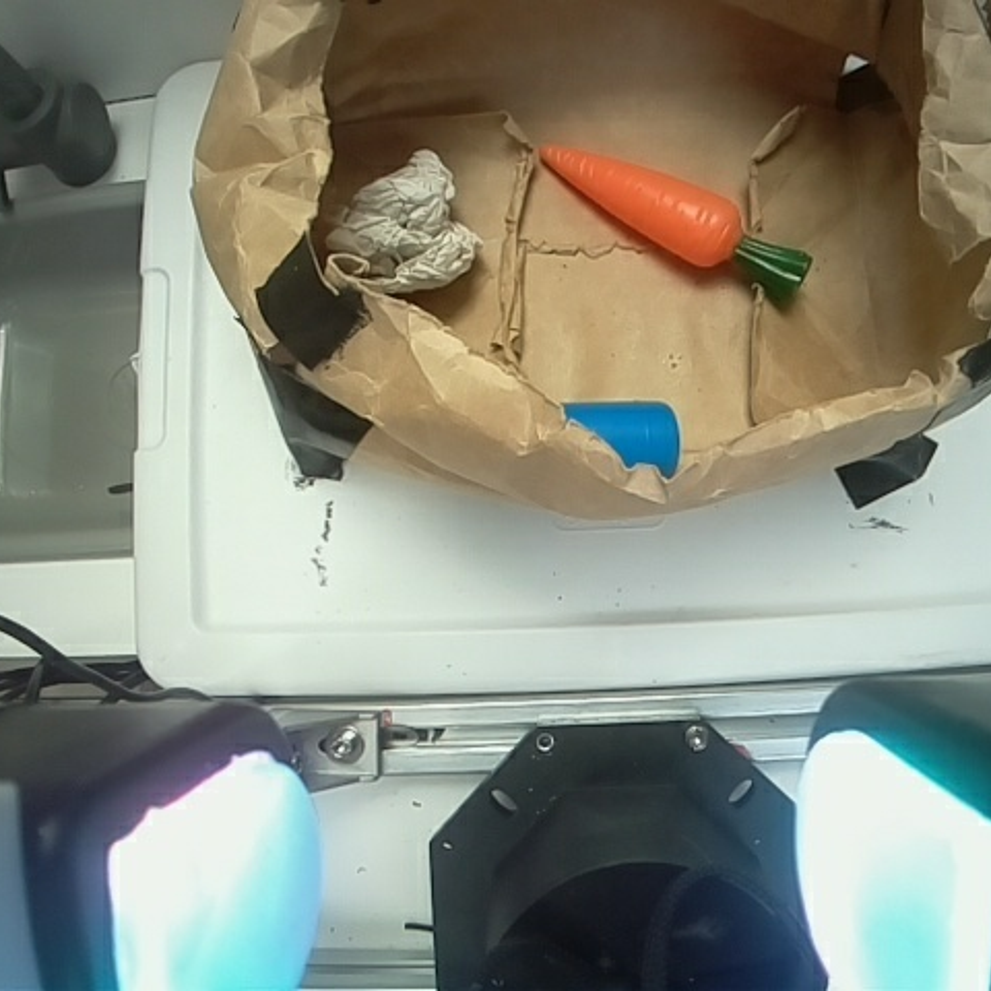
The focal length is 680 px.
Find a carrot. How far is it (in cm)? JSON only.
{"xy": [657, 205], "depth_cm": 27.9}
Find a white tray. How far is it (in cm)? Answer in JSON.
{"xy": [630, 587], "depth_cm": 28.2}
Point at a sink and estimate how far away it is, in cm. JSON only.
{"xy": [29, 413], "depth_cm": 33.0}
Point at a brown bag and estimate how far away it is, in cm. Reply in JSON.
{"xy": [525, 444], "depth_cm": 16.8}
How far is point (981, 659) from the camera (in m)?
0.276
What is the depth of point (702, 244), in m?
0.277
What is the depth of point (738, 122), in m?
0.298
